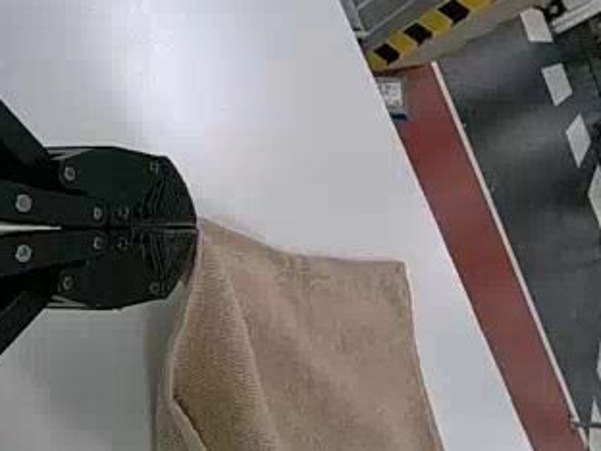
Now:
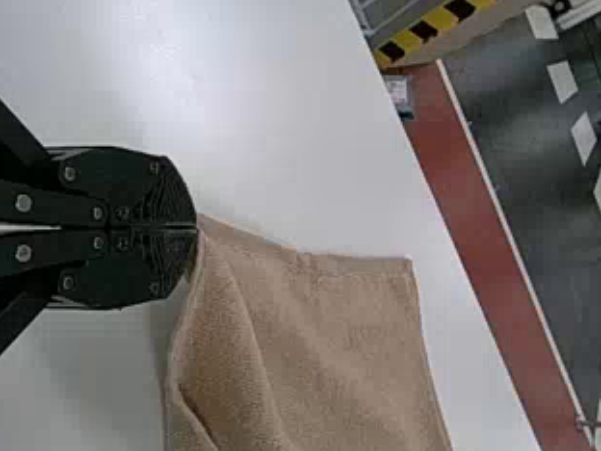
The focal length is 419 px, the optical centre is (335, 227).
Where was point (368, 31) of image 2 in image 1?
[362, 33]
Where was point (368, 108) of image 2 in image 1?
[360, 111]
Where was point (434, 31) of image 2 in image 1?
[428, 34]
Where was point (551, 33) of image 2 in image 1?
[546, 36]
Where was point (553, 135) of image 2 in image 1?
[548, 138]
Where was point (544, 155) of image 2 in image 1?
[538, 157]
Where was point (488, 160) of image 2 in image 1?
[483, 162]
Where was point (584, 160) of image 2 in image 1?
[579, 163]
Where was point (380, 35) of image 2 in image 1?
[374, 38]
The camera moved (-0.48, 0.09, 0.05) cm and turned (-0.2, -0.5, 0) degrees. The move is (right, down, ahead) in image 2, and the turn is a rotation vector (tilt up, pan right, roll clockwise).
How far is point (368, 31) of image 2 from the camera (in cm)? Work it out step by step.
Match in image 1: (362, 33)
Lens distortion: small
Corrected for the turn = (362, 33) rotated by (0.2, 0.5, 0) degrees = (366, 31)
Shift in x = 366 - 368 = -2 px, too small to triangulate
Depth ≈ 206.8 cm
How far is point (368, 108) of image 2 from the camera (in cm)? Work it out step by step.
Match in image 1: (360, 111)
Lens distortion: small
Corrected for the turn = (360, 111) rotated by (0.2, 0.5, 0) degrees = (364, 109)
Shift in x = 364 - 368 = -4 px, too small to triangulate
Depth ≈ 47.9 cm
